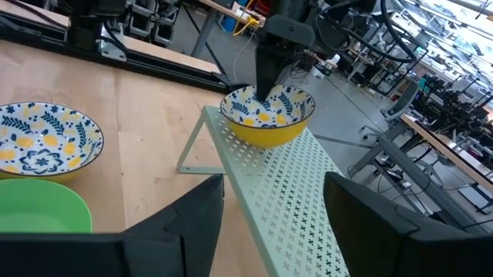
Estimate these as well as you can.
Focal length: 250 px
State the up/down offset of the plain green mini bowl seen at column 43, row 208 from the gripper's pointing line in the tool frame. [cm] A rough figure will do. Count down as positive.
Answer:
11
In which lateral direction, left or right, does the patterned bowl seen at column 51, row 141 sit relative to the gripper?
Answer:
left
how far till the fingertips are even with the patterned bowl seen at column 51, row 141
[cm] A rough figure will do.
Answer:
21
Distance from the jaw tips to the plain green mini bowl seen at column 43, row 208 along the approach axis (cm)? A rough figure will do.
Answer:
13
